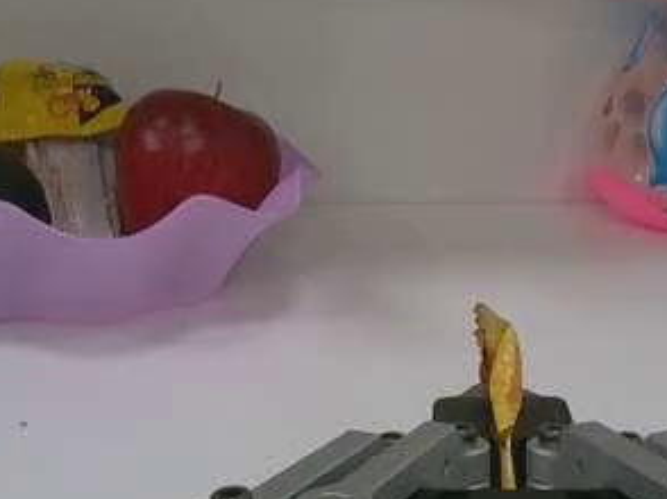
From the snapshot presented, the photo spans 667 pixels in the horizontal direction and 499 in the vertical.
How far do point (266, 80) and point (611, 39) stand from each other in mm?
243

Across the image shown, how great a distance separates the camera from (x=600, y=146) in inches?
23.84

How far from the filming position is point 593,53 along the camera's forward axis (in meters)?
0.60

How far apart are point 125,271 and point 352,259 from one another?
15.1cm

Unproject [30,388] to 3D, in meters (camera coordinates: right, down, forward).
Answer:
(-0.105, 0.049, 0.330)

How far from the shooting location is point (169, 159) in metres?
0.41

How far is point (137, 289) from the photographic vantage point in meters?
0.37

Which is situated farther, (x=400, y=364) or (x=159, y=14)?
(x=159, y=14)

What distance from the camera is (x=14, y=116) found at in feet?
1.36

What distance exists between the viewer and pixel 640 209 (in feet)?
1.87

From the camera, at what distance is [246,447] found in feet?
0.98

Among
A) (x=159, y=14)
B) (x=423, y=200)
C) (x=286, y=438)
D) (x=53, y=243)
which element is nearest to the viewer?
(x=286, y=438)

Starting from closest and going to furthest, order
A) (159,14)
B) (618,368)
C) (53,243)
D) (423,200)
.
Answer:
(53,243), (618,368), (159,14), (423,200)

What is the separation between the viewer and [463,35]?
56.8 cm

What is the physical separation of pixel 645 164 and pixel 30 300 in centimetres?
37.8

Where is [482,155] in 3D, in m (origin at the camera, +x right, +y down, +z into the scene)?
(0.103, -0.064, 0.601)

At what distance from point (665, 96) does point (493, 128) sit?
0.12m

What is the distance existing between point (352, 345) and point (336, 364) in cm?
1.7

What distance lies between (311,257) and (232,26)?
0.501 feet

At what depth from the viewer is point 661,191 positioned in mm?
551

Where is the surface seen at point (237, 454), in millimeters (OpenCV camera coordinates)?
(-30, 66, 295)

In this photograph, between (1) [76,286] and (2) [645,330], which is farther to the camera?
(2) [645,330]

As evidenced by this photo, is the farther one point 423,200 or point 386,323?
point 423,200
